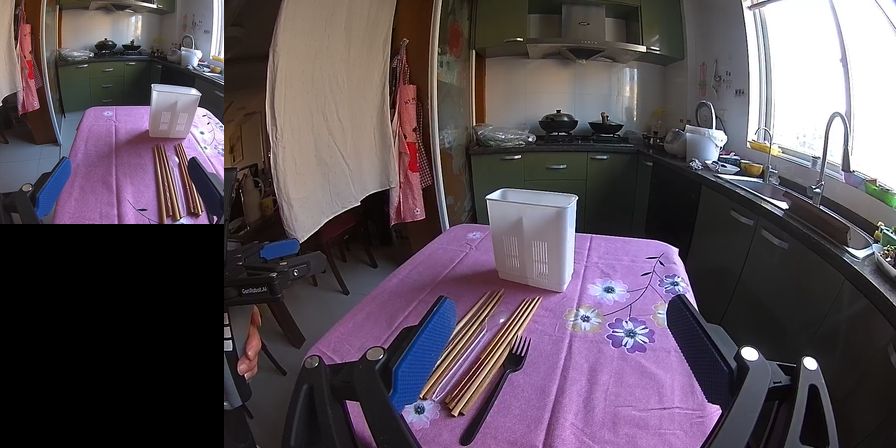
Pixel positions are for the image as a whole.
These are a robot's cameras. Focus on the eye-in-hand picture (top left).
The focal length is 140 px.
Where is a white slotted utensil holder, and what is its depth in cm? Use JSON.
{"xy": [172, 116], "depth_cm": 39.8}
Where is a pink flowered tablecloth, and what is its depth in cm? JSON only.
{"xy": [116, 157], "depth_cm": 36.7}
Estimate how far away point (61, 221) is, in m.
0.197
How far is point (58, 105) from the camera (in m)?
1.547
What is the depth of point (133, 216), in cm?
22.5
